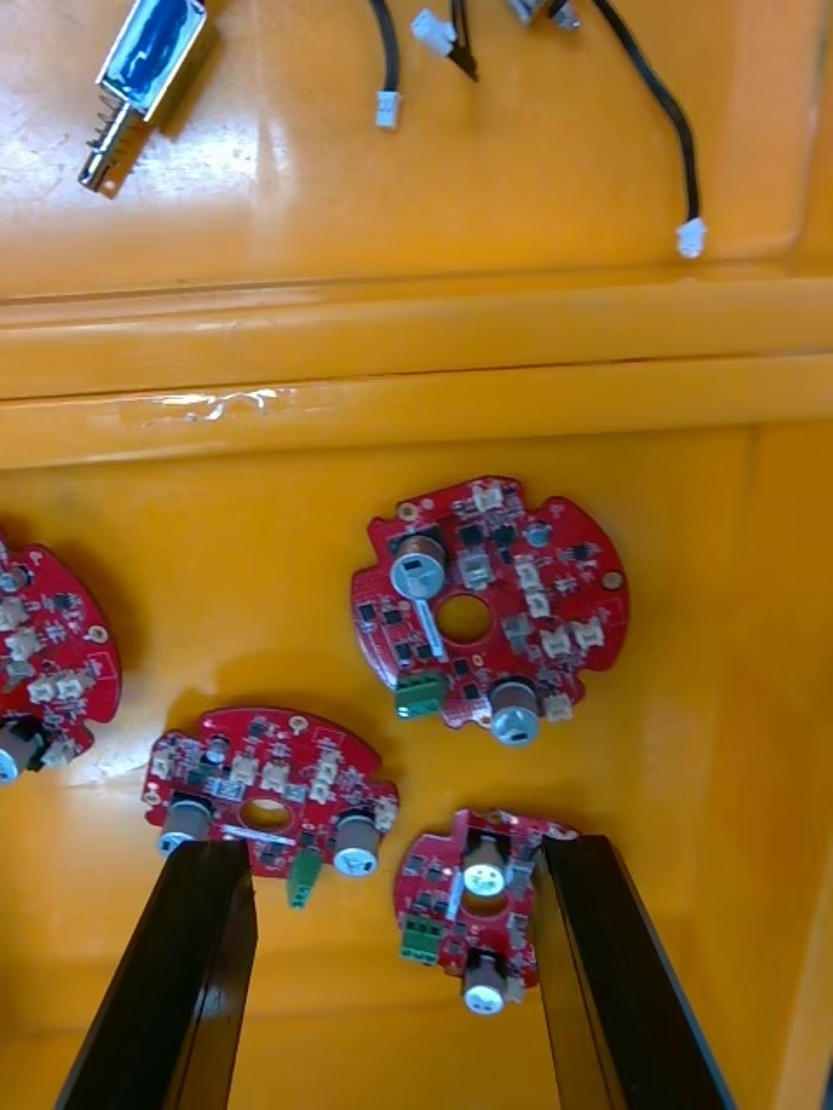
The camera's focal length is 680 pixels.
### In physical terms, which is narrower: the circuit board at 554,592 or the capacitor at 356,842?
capacitor

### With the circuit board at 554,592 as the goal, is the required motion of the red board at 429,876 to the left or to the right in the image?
right

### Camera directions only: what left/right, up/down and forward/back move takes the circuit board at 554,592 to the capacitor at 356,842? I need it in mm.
66 to the left, 91 down, 20 forward

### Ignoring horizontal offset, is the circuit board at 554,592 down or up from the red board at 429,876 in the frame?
up

